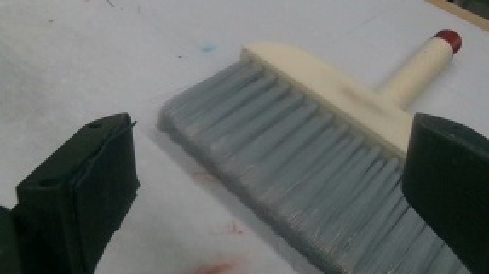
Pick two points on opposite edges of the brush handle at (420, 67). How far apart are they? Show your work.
True span ≈ 2.0 cm
Endpoints: (411, 57), (431, 78)
Apparent span = sqrt((431 - 411)^2 + (78 - 57)^2) = 29 px
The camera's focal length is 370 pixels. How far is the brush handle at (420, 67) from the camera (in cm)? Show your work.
Depth = focal length * true span / apparent span = 370 * 2.0 / 29 = 25.5 cm
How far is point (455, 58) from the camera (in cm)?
31.3
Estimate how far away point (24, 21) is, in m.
0.227
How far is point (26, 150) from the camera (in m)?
0.162
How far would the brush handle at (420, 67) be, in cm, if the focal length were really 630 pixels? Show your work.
Depth = focal length * true span / apparent span = 630 * 2.0 / 29 = 43.4 cm
